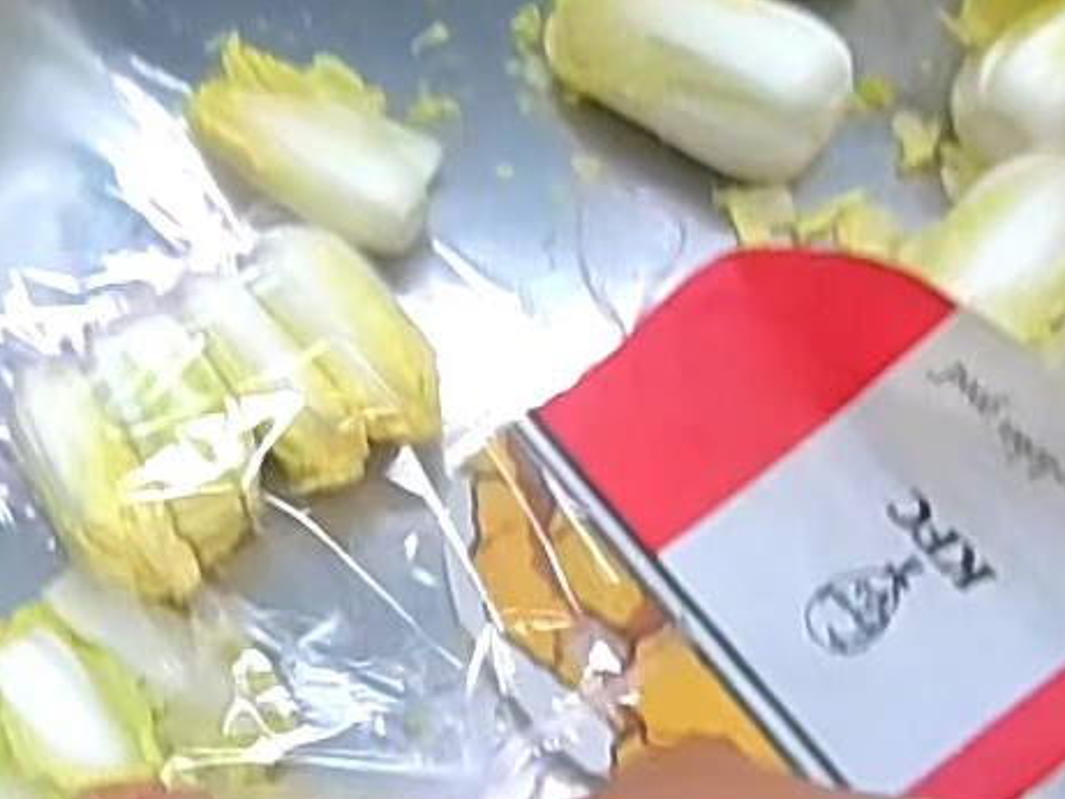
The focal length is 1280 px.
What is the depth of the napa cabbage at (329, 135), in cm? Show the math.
Endpoints: (191, 91), (426, 218)
True size: about 13.2 cm
Apparent size = sqrt((426 - 191)^2 + (218 - 91)^2) = 267 px
Depth = focal length * true size / apparent size = 1280 * 13.2 / 267 = 63.3 cm
